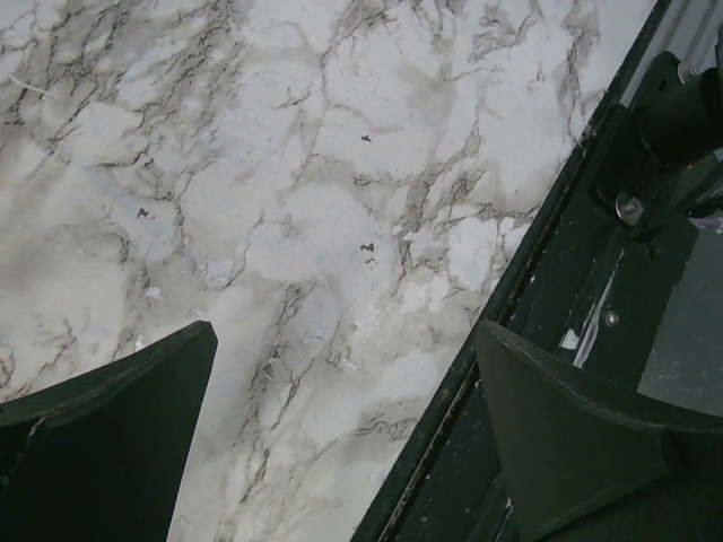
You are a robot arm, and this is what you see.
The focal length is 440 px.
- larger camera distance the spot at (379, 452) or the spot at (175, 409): spot at (379, 452)
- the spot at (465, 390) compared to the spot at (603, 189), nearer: spot at (465, 390)
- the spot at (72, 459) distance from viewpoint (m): 0.077
